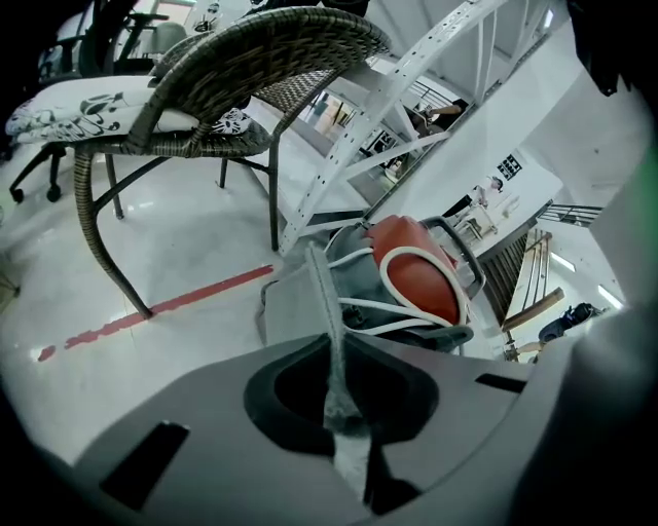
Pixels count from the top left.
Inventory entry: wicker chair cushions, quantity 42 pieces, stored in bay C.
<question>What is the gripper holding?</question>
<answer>Nothing that can be clearly seen.</answer>
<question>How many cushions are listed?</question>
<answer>The entry lists 42 pieces.</answer>
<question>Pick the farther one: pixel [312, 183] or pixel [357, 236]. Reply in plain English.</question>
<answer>Pixel [312, 183] is farther.</answer>
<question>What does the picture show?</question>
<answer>It shows a wide-angle view of a room with a woven chair, a white metal frame and a red and dark grey object with a white cord, seen from just above a gripper.</answer>
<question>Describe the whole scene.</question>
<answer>A fisheye view shows a bright indoor space with a glossy pale floor marked by a red line. A woven chair with a patterned cushion stands at the upper left, next to a white perforated metal frame. A red and dark grey object with a white cord sits near the middle, and people and stair-like railings are visible in the background on the right.</answer>
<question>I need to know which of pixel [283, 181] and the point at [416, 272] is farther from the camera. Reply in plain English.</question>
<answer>The more distant is pixel [283, 181].</answer>
